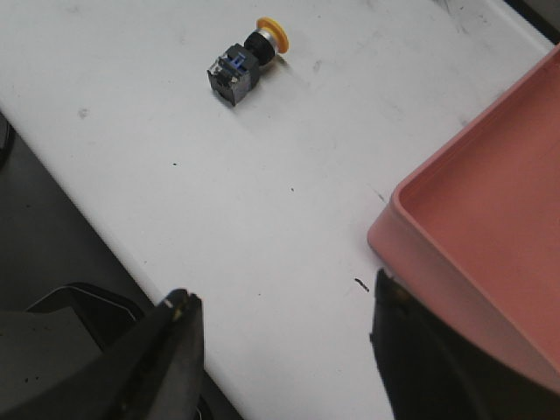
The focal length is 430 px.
**Question:** Along the tool's pointing axis, how far past the tip is the pink bin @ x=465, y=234? Spell it out.
**Answer:** twenty-five centimetres

**Question:** From the jaws, how far left or right is the pink bin? Spell it out.
**Answer:** right sixteen centimetres

